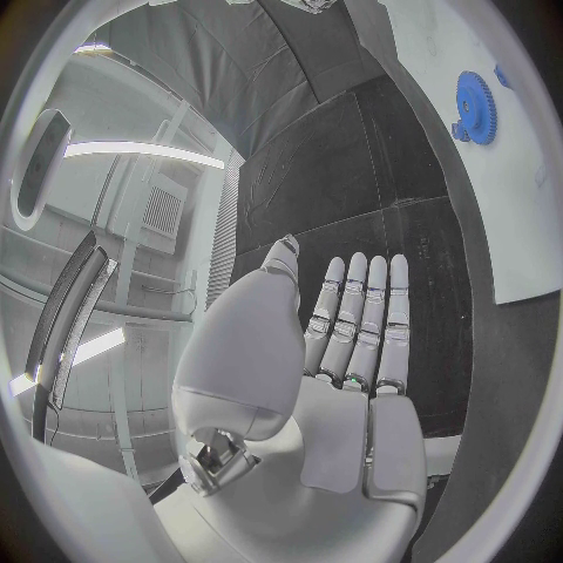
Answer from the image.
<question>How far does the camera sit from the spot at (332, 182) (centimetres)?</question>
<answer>74.5</answer>
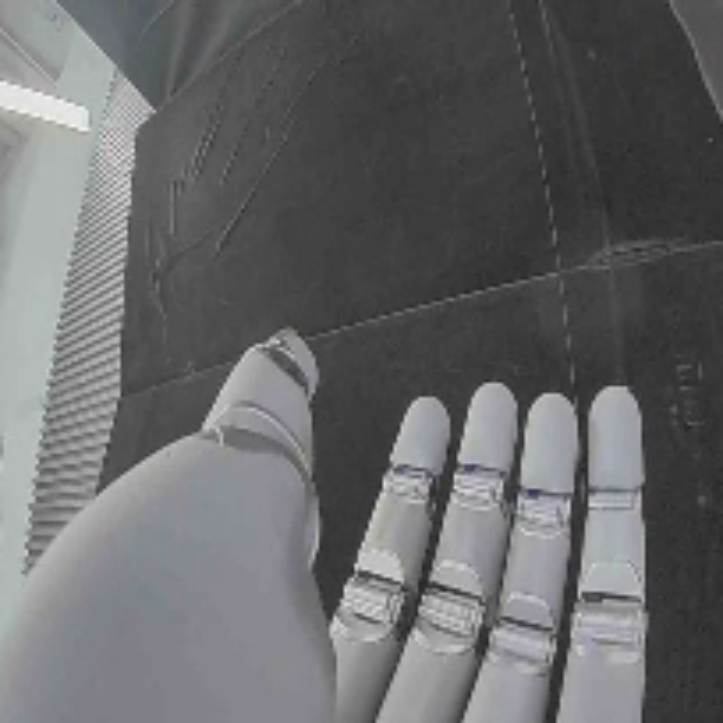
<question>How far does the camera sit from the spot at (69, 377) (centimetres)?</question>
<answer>126.0</answer>
